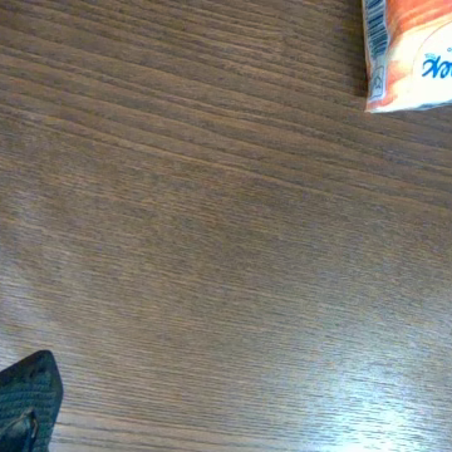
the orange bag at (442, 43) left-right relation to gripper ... right
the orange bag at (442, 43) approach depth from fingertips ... 8.3 centimeters
